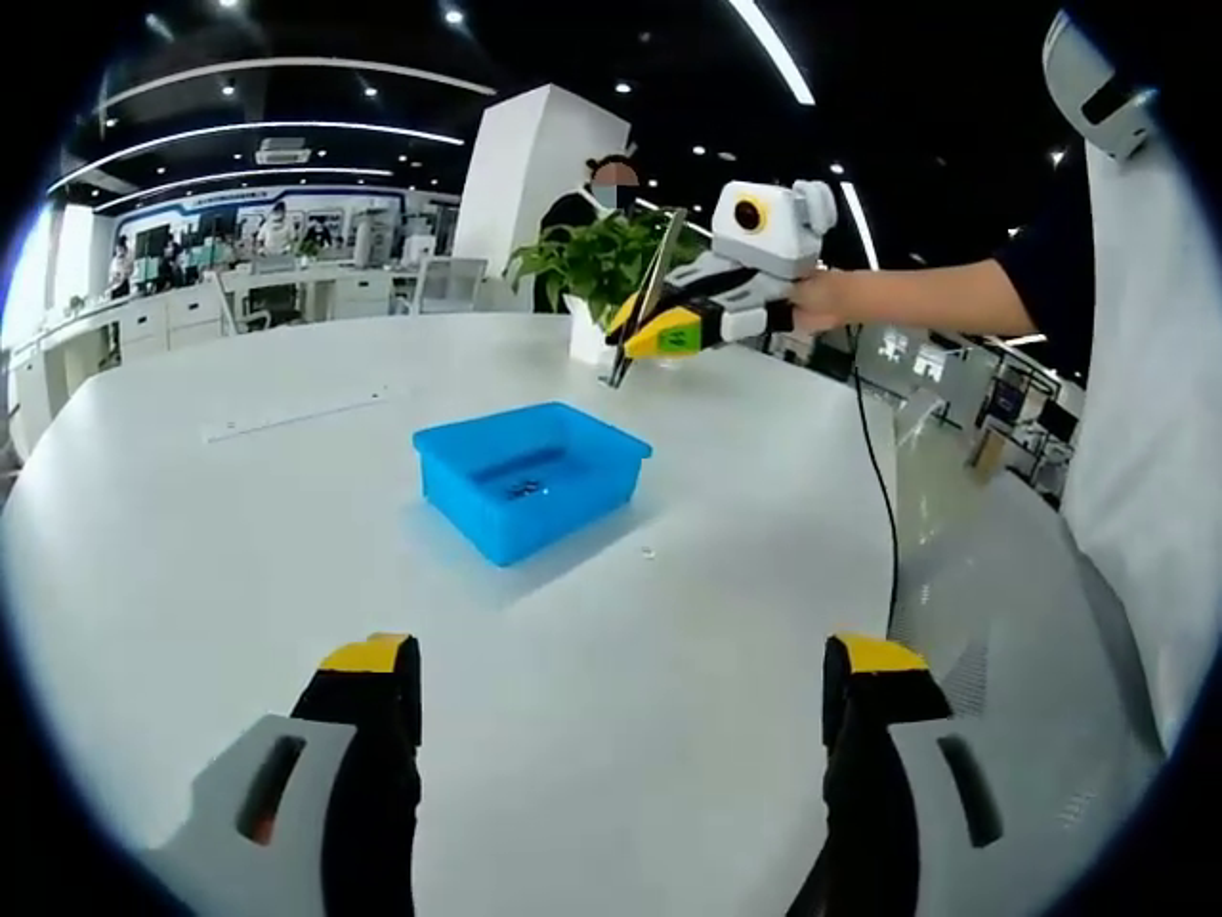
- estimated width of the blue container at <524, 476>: 17.6 cm
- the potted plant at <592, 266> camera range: 65.2 cm
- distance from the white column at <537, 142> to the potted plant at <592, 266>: 292.5 cm
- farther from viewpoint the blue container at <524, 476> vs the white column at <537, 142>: the white column
